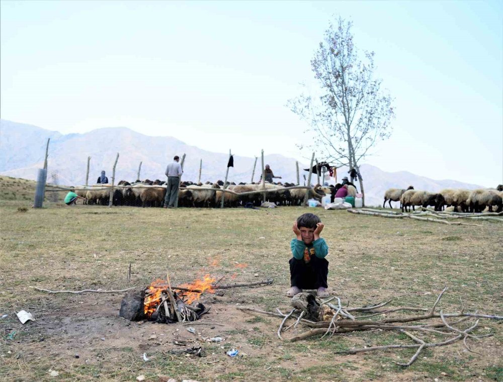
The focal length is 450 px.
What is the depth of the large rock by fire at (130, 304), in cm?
403.7
